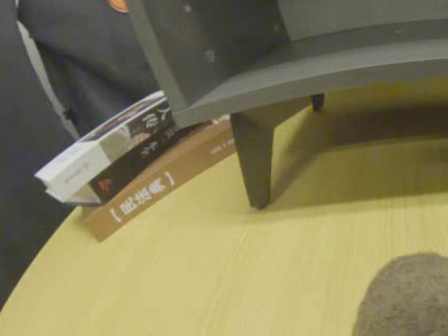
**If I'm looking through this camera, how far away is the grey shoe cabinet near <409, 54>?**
Approx. 22.6cm

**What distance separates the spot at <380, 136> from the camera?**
Approx. 38.0cm

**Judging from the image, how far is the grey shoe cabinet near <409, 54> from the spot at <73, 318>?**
Approx. 40.9cm

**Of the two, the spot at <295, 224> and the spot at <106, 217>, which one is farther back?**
The spot at <106, 217>

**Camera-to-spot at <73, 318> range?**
Approx. 32.0cm

